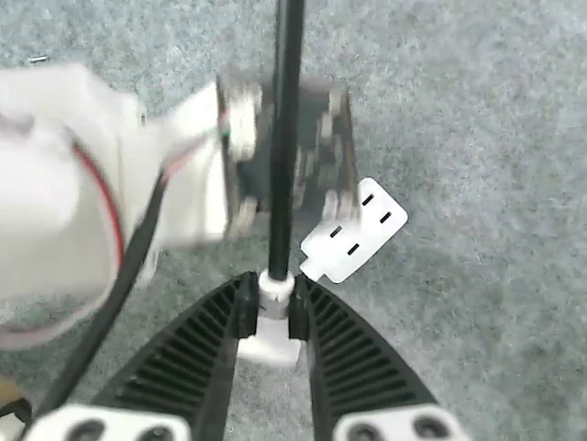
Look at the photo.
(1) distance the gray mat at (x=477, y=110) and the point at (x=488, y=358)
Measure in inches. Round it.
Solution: 5 in.
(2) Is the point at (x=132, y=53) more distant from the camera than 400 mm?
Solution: No.
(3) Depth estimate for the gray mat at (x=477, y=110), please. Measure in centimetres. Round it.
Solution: 22 cm.
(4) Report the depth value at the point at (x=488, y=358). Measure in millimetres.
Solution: 218 mm.
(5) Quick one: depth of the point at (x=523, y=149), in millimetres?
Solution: 222 mm.
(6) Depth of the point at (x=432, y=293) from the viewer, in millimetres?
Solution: 219 mm.
